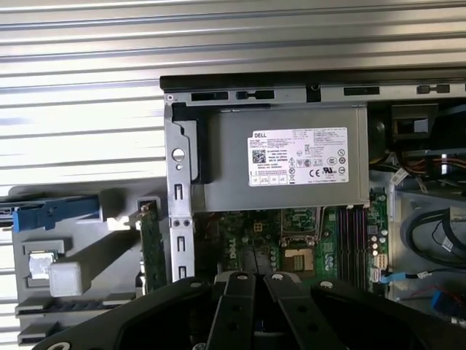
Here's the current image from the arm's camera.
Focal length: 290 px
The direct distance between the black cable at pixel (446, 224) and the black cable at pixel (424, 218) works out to 2.5 centimetres.
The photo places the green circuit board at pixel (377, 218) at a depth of 37.2 centimetres.
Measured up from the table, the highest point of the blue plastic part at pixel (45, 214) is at 16.2 centimetres.
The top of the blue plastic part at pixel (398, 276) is 2.2 centimetres above the table.
